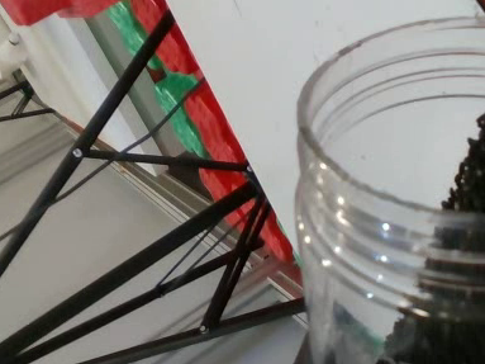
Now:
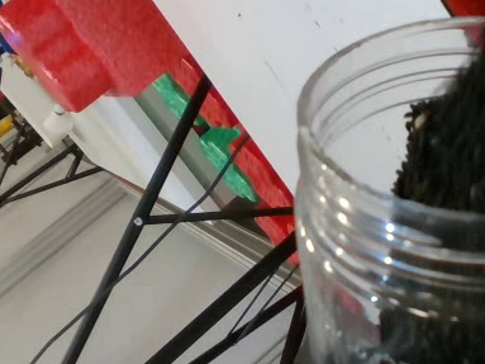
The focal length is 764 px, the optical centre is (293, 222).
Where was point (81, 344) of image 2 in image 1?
[0, 271]
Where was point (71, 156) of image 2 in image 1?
[20, 93]
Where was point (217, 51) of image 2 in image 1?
out of view
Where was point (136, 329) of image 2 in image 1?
[63, 275]
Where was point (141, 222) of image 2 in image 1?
[80, 154]
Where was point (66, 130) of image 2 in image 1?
[18, 61]
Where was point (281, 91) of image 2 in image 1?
[243, 28]
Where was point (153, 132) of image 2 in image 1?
[105, 66]
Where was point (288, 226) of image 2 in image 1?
[230, 183]
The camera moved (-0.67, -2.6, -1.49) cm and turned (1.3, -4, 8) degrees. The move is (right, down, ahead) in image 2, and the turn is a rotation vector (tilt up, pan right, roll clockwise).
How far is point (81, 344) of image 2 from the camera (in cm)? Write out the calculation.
Same point in image 1: (0, 271)
Lens distortion: small
Without the rotation = (0, 271) rotated by (-1.3, 4, -8) degrees = (69, 323)
Shift in y = 323 - 344 = -21 px
Pixels from centre = 323 - 222 = 101 px
Depth = (focal length * move down - pixels from centre * move ahead) / shift = (764 * (-2.6) - 101 * (-1.49)) / (-21) = (-1986.4 - (-150.49)) / (-21) = -1835.91 / (-21) = 87.4 cm
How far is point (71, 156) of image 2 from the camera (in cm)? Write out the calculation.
Same point in image 1: (20, 93)
Lens distortion: small
Without the rotation = (20, 93) rotated by (-1.3, 4, -8) degrees = (66, 148)
Shift in y = 148 - 156 = -8 px, too small to triangulate
Depth by eye: about 285.1 cm
